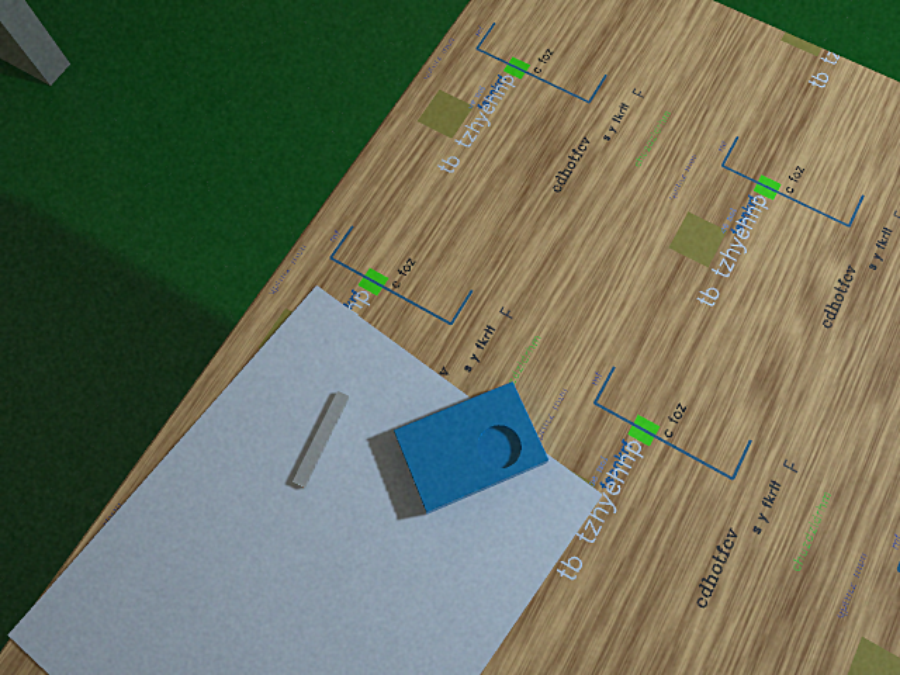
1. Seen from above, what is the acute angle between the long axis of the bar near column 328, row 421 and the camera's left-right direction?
67°.
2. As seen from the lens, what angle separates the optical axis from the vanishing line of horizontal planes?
71°.
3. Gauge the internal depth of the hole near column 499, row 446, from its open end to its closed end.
5 millimeters.
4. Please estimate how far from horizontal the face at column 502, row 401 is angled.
0°.
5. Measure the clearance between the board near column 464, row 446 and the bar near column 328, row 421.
39 millimeters.
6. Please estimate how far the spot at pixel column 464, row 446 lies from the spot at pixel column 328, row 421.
94 millimeters.
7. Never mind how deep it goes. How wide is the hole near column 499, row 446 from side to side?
29 millimeters.
